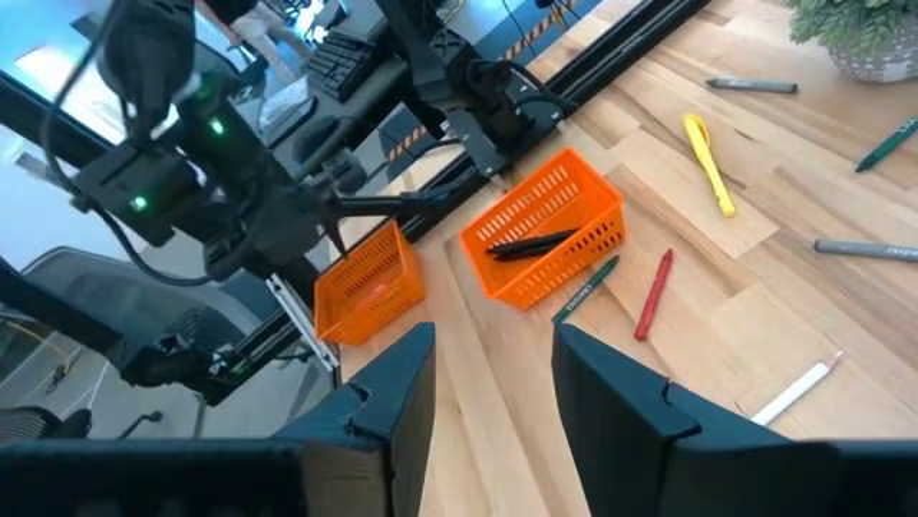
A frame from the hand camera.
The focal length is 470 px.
Could you estimate how far the slim white stick @ (808,381) is from the fingertips of the gripper? Measure in m. Roughly is fine. -> around 0.30 m
Quick check: fingertips to the red stick @ (651,302), along the approach axis, how far? Measure in m. Roughly is fine. -> around 0.26 m
teleop check: sideways distance from claw to the grey pen @ (878,250)? Measure in m. Roughly is fine. -> 0.28 m to the right
Tell me whether the red stick @ (651,302) sits left of the fingers. (Y/N) -> N
From the fingertips, how far forward (along the gripper axis) is the grey pen @ (878,250)? Measure in m. Roughly is fine. -> around 0.20 m
